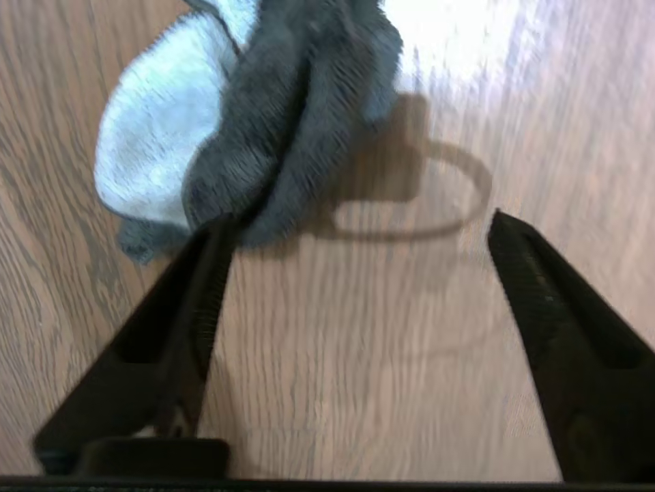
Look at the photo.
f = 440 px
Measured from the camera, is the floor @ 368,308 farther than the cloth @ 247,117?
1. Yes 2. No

1

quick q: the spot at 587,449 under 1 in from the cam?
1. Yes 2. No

2

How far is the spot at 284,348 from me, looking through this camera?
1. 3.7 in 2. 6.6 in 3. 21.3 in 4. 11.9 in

4

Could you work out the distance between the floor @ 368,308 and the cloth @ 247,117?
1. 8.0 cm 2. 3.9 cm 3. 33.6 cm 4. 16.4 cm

4

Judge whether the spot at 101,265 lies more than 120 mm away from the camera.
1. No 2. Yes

2

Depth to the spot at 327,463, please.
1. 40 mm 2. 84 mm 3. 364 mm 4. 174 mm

3

